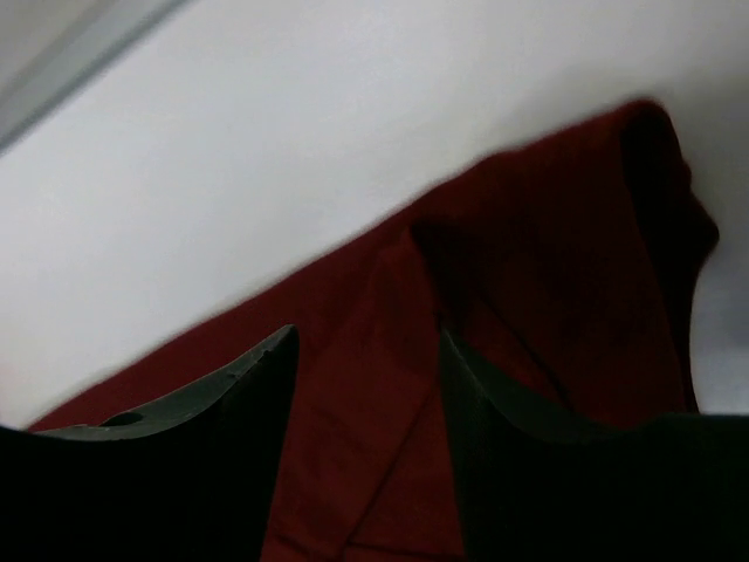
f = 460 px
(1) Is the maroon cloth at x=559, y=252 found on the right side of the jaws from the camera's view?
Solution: yes
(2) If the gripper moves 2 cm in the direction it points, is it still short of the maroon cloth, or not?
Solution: yes
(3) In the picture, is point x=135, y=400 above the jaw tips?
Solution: no
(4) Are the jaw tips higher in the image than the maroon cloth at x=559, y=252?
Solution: no
